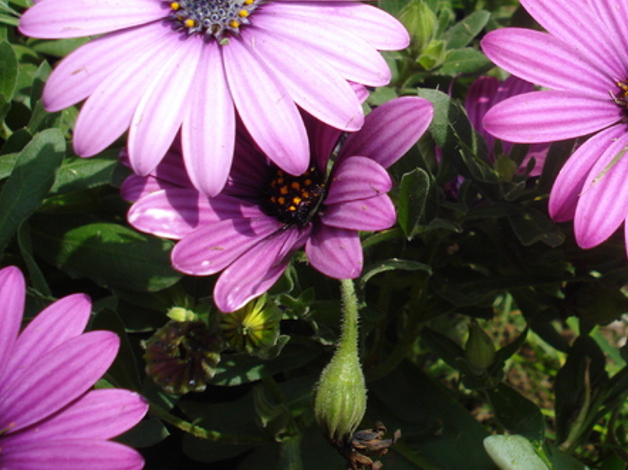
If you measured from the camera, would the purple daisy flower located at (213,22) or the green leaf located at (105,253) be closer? the purple daisy flower
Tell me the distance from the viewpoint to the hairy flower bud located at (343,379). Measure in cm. around 23.1 centimetres
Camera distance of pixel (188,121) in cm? around 21.9 centimetres
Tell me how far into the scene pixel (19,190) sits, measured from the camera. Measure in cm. around 24.6 centimetres
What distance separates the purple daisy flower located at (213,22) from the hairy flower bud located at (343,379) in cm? around 6.5 centimetres
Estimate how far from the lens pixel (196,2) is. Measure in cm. around 22.9 centimetres
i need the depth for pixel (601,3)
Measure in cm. around 24.3 centimetres
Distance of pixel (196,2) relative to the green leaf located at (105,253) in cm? around 6.3 centimetres
